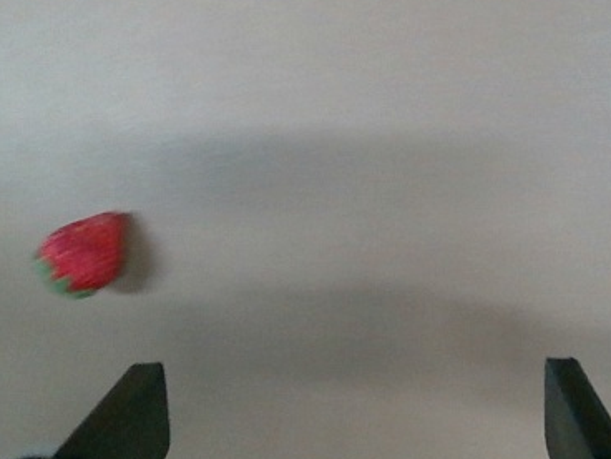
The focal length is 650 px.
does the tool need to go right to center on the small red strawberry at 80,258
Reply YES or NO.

NO

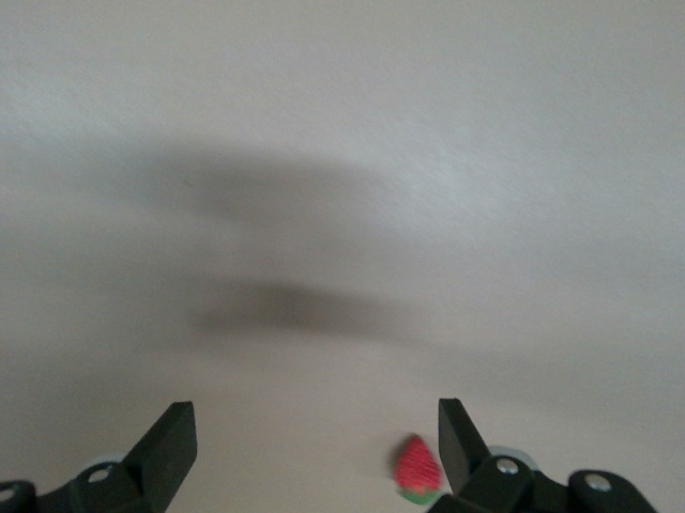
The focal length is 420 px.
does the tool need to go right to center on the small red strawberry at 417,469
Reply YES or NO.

YES

